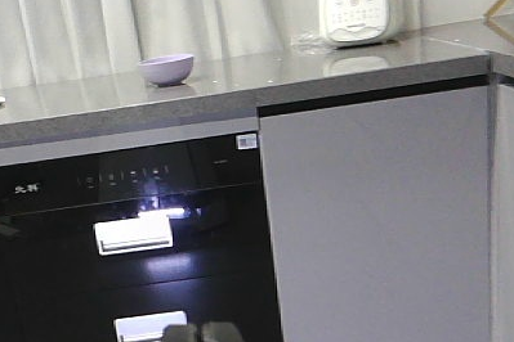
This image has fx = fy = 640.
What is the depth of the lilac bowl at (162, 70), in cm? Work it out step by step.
Actual size ≈ 11.1 cm
Endpoints: (143, 74), (192, 66)
Apparent size = √((192 - 143)² + (74 - 66)²) = 50 px
Depth = focal length · actual size / apparent size = 640 · 11.1 / 50 = 142.1 cm
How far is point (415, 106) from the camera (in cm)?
127.7
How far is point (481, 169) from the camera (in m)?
1.32
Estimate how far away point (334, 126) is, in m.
1.29
